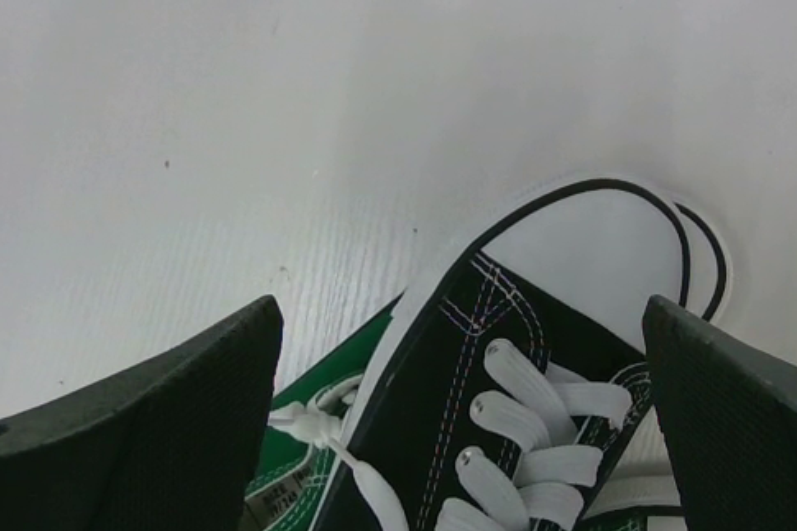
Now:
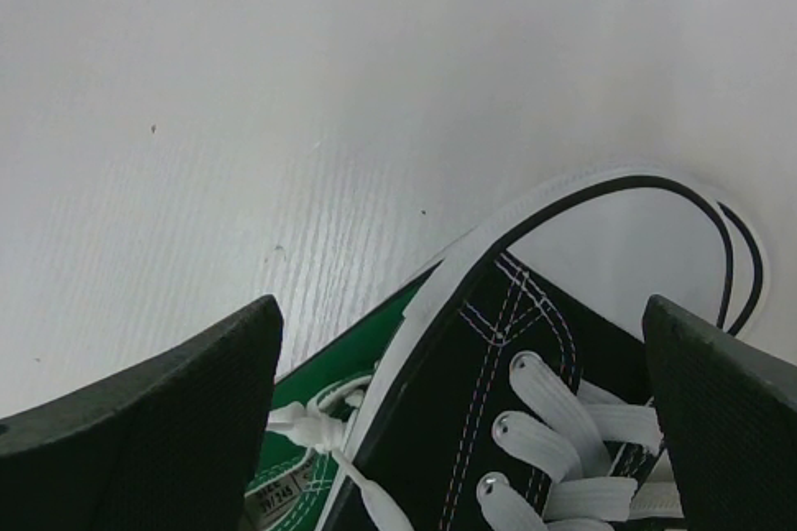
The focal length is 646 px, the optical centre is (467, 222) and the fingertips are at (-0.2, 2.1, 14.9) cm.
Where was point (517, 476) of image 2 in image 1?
[491, 447]
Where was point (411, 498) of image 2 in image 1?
[398, 476]
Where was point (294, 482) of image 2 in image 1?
[298, 484]
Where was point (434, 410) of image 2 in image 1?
[418, 396]
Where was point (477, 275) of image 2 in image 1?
[455, 274]
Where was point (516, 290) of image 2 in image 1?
[489, 284]
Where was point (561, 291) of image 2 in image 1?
[529, 284]
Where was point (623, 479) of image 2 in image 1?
[588, 447]
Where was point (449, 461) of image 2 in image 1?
[432, 441]
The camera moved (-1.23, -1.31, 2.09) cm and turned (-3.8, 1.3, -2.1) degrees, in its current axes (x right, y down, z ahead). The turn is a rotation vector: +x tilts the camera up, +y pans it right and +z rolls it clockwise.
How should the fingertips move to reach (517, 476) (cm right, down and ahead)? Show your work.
Same point in image 1: (491, 447)
Lens distortion: small
With the camera's turn undone = (491, 447) rotated by (3.8, -1.3, 2.1) degrees = (469, 400)
Shift in y = 400 - 476 = -76 px
Pixels from centre = 400 - 222 = 178 px
Depth = (focal length * move down - pixels from centre * move ahead) / shift = (646 * (-1.31) - 178 * 2.09) / (-76) = (-846.26 - 372.02) / (-76) = -1218.28 / (-76) = 16.0 cm
Right of the camera = (x - centre x) * depth / focal length = (517 - 467) * 16.0 / 646 = 1.2 cm
Down from the camera = (y - centre y) * depth / focal length = (476 - 222) * 16.0 / 646 = 6.3 cm
Offset = (right, down, depth) - fingertips = (1.2, 6.3, 16.0) - (-0.2, 2.1, 14.9) = (1.4, 4.2, 1.1) cm
Between the fingers? no
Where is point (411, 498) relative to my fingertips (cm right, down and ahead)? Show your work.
Same point in image 1: (398, 476)
Lens distortion: small
With the camera's turn undone = (398, 476) rotated by (3.8, -1.3, 2.1) degrees = (377, 425)
Shift in y = 425 - 498 = -73 px
Pixels from centre = 425 - 222 = 203 px
Depth = (focal length * move down - pixels from centre * move ahead) / shift = (646 * (-1.31) - 203 * 2.09) / (-73) = (-846.26 - 424.27) / (-73) = -1270.53 / (-73) = 17.4 cm
Right of the camera = (x - centre x) * depth / focal length = (411 - 467) * 17.4 / 646 = -1.5 cm
Down from the camera = (y - centre y) * depth / focal length = (498 - 222) * 17.4 / 646 = 7.4 cm
Offset = (right, down, depth) - fingertips = (-1.5, 7.4, 17.4) - (-0.2, 2.1, 14.9) = (-1.3, 5.3, 2.5) cm
Between the fingers? no
